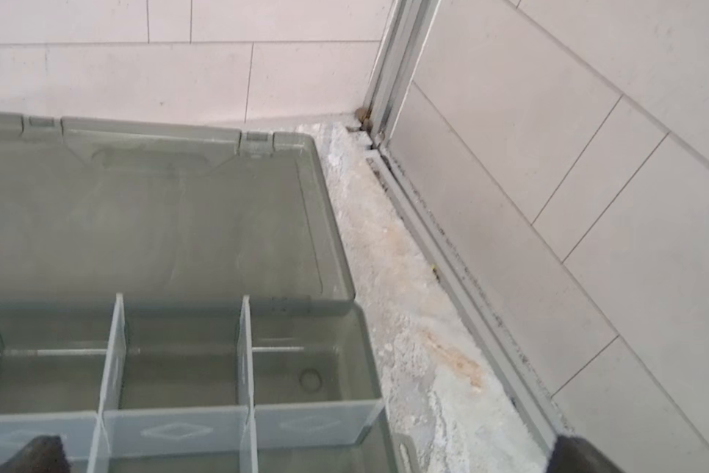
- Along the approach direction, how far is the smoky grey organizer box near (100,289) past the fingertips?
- 21.9 cm
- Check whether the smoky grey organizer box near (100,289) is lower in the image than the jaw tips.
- no
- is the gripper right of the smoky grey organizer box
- yes
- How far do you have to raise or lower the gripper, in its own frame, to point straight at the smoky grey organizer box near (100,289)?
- down: 13.0 cm
